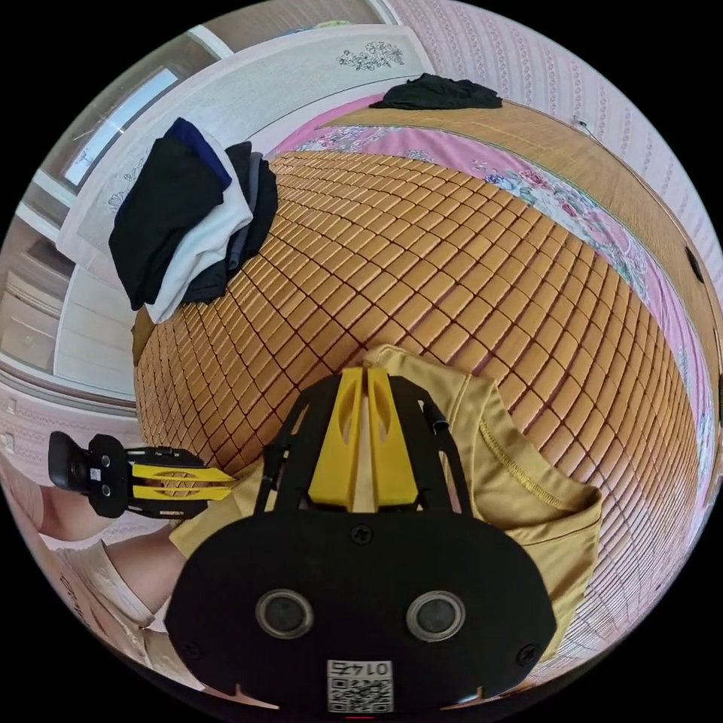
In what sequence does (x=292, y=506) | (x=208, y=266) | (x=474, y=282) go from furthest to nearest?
(x=208, y=266), (x=474, y=282), (x=292, y=506)

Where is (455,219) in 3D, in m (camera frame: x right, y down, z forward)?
(0.109, -0.175, 0.196)

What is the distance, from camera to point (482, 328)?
0.164 m

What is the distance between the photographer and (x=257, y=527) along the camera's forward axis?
4.3 cm

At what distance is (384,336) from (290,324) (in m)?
0.106

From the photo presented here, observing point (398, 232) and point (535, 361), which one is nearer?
point (535, 361)

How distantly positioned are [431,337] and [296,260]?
0.639 feet

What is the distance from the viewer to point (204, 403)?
0.780 ft

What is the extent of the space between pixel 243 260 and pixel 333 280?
0.177 meters

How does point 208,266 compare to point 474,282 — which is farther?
point 208,266

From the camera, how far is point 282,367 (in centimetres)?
21.0

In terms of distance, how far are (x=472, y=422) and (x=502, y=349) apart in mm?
67

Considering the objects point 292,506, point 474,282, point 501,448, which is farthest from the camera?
point 474,282

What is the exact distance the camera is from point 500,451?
0.137 metres

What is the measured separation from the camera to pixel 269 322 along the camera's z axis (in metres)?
0.230

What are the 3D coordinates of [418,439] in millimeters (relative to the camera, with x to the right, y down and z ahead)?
(21, 26, 75)

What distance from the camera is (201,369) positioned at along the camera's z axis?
0.256 m

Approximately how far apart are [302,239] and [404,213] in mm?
141

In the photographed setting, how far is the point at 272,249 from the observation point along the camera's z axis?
26.7 centimetres

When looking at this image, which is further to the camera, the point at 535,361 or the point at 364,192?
the point at 364,192

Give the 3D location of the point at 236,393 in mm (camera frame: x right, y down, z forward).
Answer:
(-149, 29, 223)

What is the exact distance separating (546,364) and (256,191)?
473 mm

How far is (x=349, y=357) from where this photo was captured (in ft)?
0.631
